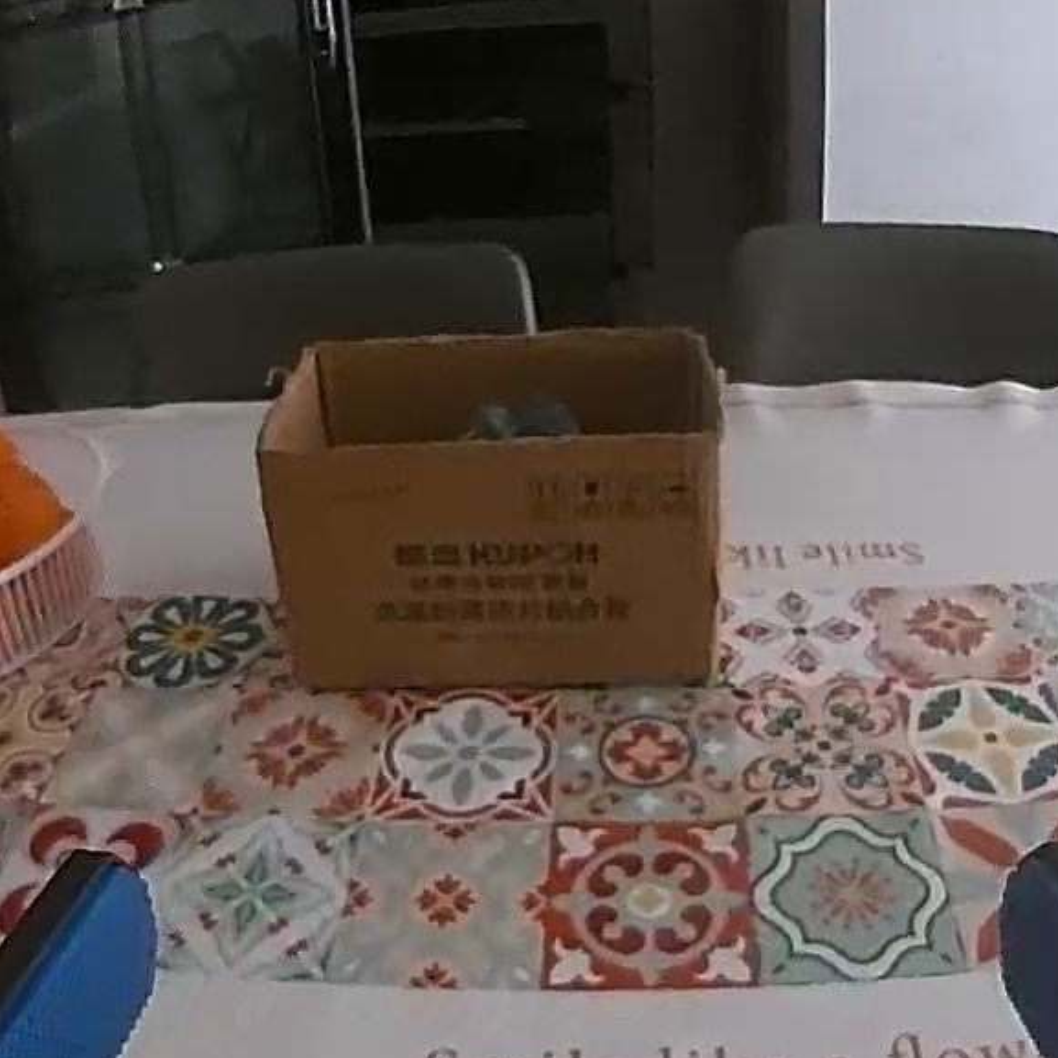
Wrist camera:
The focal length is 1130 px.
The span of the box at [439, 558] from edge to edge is 0.23 m.
